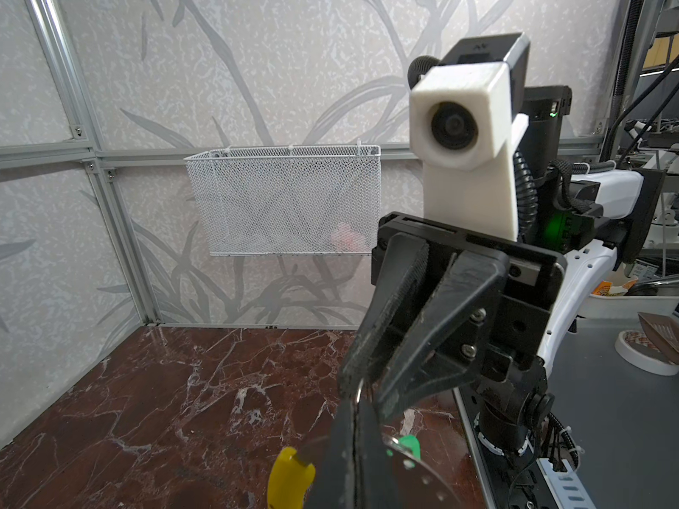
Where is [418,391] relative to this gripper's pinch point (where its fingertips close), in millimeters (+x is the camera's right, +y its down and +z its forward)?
(30, 6, 30)

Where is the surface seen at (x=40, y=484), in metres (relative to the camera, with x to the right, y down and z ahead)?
(-0.404, 0.293, 0.416)

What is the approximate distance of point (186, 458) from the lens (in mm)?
430

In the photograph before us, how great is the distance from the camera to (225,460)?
424 mm

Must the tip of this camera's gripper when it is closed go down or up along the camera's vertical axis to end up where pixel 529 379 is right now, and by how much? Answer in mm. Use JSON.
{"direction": "down", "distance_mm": 88}

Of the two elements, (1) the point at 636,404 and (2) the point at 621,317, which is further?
(2) the point at 621,317

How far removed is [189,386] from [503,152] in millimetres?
617

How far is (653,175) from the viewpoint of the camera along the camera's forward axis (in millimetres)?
329

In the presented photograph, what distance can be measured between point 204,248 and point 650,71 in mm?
958

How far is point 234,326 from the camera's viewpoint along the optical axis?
70.4 centimetres

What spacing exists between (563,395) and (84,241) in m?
0.969

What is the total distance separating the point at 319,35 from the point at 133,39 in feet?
1.160

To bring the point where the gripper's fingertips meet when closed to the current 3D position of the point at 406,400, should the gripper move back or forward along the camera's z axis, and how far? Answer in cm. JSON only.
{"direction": "forward", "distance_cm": 2.4}

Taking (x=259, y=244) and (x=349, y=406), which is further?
(x=259, y=244)

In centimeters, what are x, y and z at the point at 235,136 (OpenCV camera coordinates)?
(-21.4, -22.9, 60.9)

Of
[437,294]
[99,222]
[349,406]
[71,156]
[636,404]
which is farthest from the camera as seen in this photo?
[99,222]

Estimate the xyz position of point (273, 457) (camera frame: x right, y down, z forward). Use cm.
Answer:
(-9.4, 27.5, 42.1)

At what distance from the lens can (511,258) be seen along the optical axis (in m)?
0.141

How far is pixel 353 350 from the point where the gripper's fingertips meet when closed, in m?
0.026

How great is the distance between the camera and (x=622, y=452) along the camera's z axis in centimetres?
38.4

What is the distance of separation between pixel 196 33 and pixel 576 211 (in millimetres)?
665

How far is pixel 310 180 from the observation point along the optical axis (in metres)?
0.569

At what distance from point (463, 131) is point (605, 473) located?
0.518 meters

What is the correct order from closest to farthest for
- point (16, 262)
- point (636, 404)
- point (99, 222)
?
point (636, 404) < point (16, 262) < point (99, 222)

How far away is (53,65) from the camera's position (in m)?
0.564

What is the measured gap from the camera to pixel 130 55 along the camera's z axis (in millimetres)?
574

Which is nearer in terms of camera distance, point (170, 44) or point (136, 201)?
point (170, 44)
